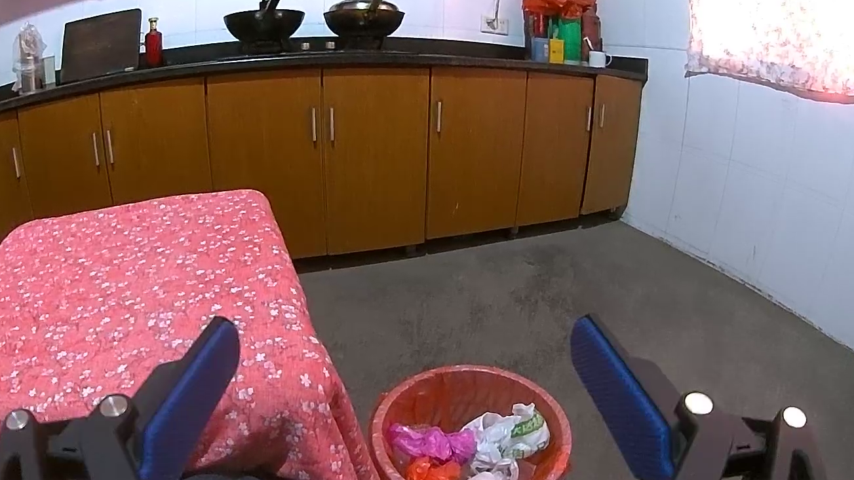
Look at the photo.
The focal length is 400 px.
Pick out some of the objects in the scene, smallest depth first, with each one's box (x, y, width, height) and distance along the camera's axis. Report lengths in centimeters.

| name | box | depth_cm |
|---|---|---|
| white plastic bag | [463, 403, 87, 69] | 48.9 |
| purple plastic bag | [387, 424, 89, 40] | 49.3 |
| black cutting board | [60, 9, 82, 75] | 129.3 |
| red bottle | [144, 18, 19, 49] | 137.1 |

